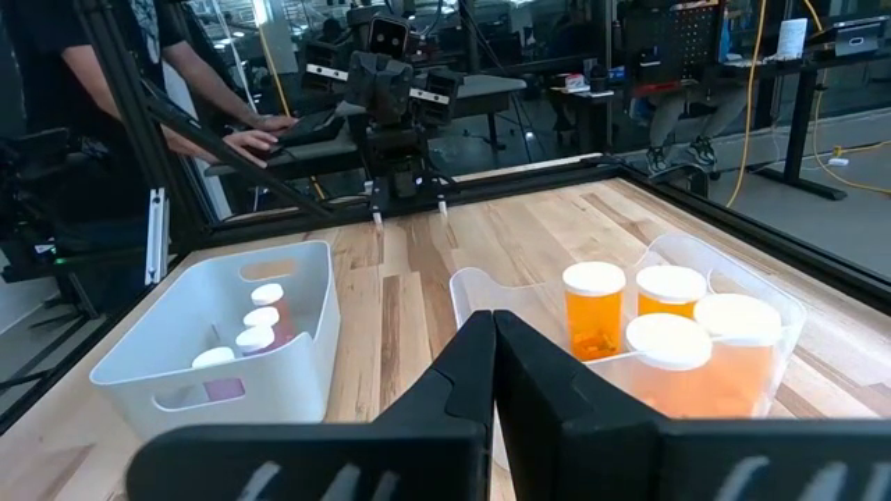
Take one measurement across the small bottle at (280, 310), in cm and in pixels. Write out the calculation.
Real span ~ 4.4 cm
Endpoints: (260, 286), (292, 324)
Apparent span = sqrt((292 - 260)**2 + (324 - 286)**2) = 50 px
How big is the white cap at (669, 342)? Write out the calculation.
Real span ~ 4.4 cm
Endpoints: (628, 342), (710, 342)
Apparent span = 710 - 628 = 82 px
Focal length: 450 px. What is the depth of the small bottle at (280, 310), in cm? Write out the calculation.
Distance = focal length * real span / apparent span = 450 * 4.4 / 50 = 39.6 cm
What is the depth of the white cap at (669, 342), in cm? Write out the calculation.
Distance = focal length * real span / apparent span = 450 * 4.4 / 82 = 24.1 cm
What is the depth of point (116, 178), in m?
0.77
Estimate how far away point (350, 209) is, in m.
0.74
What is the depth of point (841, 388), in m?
0.30
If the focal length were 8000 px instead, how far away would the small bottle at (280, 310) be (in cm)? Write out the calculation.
Distance = focal length * real span / apparent span = 8000 * 4.4 / 50 = 704.0 cm
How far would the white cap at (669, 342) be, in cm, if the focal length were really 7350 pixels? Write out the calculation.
Distance = focal length * real span / apparent span = 7350 * 4.4 / 82 = 394.4 cm
